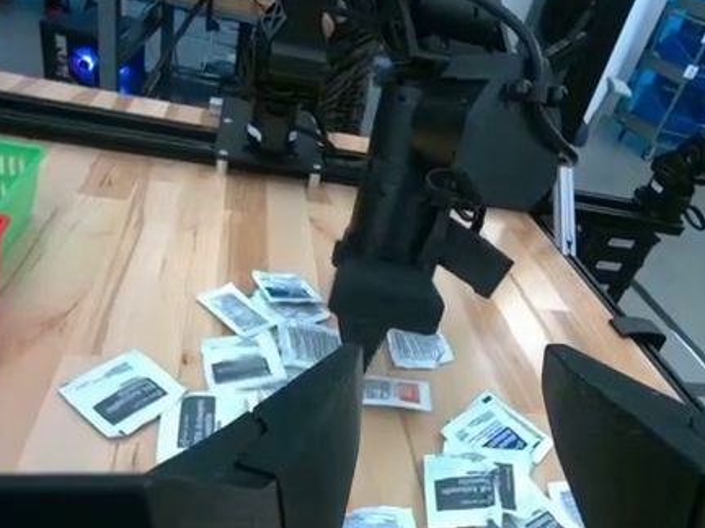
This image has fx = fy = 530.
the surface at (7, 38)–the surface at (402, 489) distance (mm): 3789
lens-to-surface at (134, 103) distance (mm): 744
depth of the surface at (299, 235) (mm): 541
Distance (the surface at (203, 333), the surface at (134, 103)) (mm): 473
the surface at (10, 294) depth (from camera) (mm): 391
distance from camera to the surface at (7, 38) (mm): 3228
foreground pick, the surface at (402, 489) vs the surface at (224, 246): surface at (402, 489)
